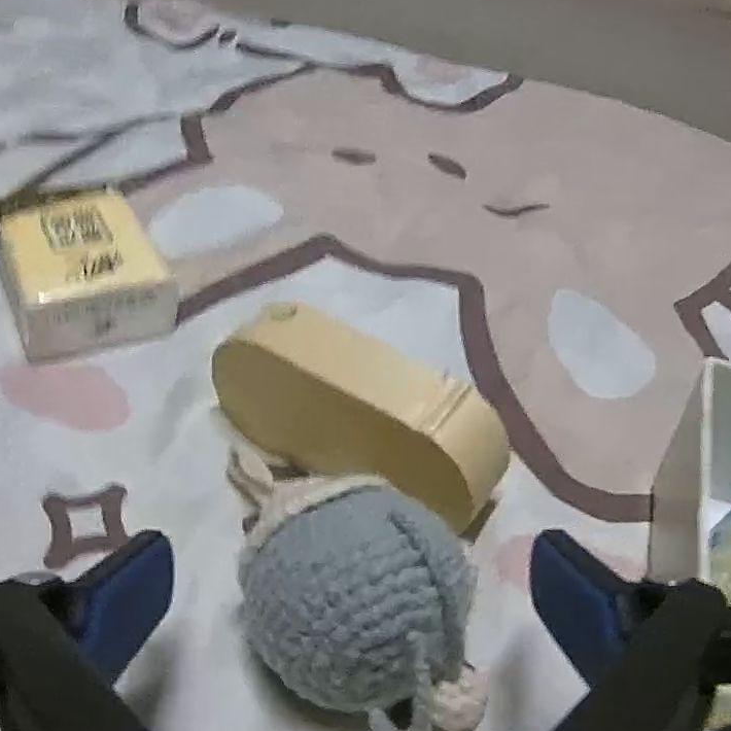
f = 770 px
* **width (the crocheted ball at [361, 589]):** 50 mm.
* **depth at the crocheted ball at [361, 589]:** 147 mm.
